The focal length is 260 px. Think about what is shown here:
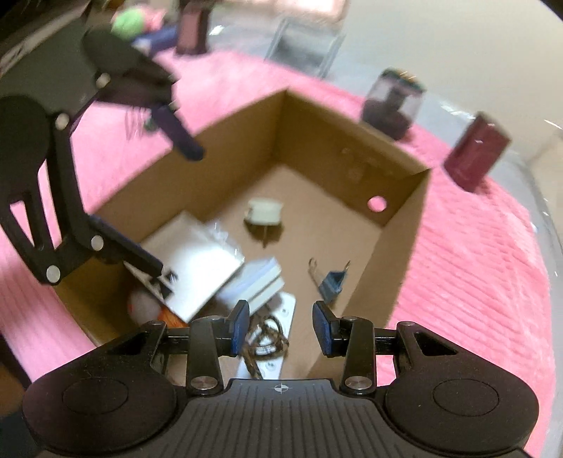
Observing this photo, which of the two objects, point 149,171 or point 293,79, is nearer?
point 149,171

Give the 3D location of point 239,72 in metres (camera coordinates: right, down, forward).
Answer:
(-0.105, -0.452, 0.593)

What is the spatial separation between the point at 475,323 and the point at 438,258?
0.127 m

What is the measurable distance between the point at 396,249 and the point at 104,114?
602 mm

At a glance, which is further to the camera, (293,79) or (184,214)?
(293,79)

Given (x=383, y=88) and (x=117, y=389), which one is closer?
(x=117, y=389)

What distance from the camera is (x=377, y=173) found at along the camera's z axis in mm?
319

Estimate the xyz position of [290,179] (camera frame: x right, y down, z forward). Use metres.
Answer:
(0.017, -0.095, 0.390)

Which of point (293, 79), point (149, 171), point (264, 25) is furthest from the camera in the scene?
point (264, 25)

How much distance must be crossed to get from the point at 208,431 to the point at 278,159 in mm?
397

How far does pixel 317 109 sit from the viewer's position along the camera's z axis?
11.84 inches

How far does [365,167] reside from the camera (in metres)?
0.323

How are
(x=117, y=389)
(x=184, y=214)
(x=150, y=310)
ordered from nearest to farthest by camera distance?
1. (x=117, y=389)
2. (x=150, y=310)
3. (x=184, y=214)

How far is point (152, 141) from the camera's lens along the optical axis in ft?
1.308

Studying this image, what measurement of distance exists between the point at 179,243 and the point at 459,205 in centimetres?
54.2

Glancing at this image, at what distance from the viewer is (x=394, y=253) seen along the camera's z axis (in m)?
0.244

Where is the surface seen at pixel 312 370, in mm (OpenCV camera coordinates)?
(34, 130, 249)

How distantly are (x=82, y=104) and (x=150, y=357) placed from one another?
4.92 inches

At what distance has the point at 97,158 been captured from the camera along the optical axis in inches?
14.07

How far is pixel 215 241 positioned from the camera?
26.8 centimetres

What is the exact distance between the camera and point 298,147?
0.362m

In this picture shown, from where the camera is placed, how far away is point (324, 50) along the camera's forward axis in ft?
2.155

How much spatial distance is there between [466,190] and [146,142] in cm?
70.9
